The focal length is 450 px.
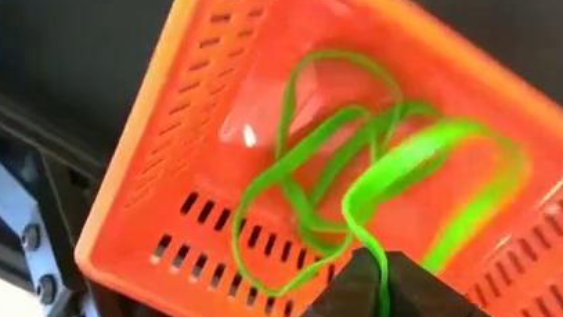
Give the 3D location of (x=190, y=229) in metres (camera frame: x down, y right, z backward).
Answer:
(0.029, -0.036, -0.185)

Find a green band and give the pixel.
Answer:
[367, 197]

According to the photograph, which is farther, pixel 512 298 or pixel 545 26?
pixel 512 298

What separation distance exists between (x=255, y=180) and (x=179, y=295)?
5.2 centimetres

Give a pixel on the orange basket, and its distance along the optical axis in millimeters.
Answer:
[418, 201], 187 millimeters

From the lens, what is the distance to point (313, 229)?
19.6cm

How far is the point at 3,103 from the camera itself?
0.629 ft

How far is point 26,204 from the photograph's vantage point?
0.173 m

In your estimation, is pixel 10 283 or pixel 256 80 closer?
pixel 256 80

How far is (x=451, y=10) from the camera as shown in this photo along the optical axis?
15.2cm

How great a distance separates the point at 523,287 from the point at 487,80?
0.350 ft

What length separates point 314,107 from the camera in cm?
17.6

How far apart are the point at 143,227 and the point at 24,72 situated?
80 millimetres

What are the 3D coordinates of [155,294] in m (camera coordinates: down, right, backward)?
(0.047, -0.043, -0.157)

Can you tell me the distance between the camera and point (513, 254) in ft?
0.584

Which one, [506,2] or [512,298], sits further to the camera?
[512,298]

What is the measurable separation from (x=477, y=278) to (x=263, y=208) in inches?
4.04

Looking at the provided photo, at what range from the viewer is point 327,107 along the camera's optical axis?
0.574 feet

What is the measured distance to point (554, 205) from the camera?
0.550ft
